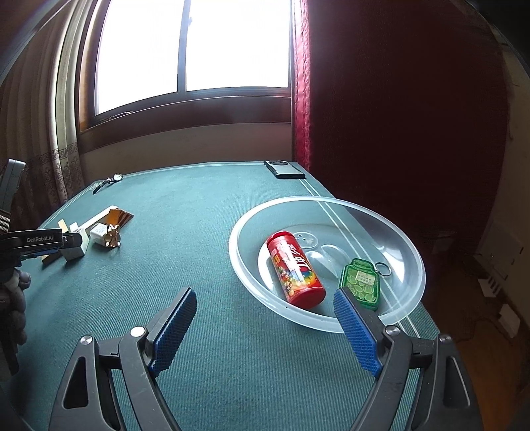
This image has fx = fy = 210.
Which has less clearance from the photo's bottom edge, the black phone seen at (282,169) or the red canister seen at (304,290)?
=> The red canister
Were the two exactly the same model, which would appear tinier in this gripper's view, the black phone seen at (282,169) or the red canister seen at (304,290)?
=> The black phone
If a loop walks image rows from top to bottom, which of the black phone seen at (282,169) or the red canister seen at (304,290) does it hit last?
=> The red canister
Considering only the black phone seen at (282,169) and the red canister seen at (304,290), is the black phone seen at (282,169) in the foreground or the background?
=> The background
